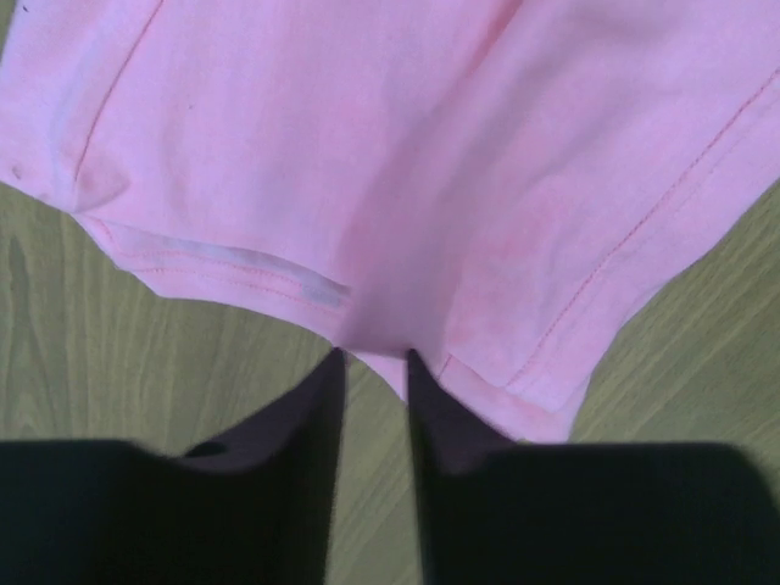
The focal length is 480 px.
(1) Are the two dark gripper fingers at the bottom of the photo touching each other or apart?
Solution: The two gripper fingers are apart, with a gap between them.
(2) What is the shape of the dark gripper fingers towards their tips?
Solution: Tapered to narrow points
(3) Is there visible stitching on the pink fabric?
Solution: Yes, lines of stitching are visible on the pink fabric.
(4) Robot, how far are your fingertips from the pink hem at [273, 282]?
Solution: 7.0 centimetres
